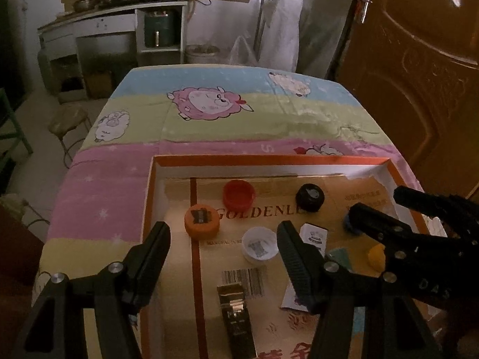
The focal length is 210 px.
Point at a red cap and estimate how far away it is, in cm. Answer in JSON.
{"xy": [240, 195], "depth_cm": 19.6}
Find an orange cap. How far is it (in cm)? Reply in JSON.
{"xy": [201, 217], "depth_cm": 17.0}
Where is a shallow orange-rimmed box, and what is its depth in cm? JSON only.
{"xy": [197, 336], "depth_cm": 11.7}
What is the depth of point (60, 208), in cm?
16.8
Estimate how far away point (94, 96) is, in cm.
144.3
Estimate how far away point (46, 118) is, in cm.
127.3
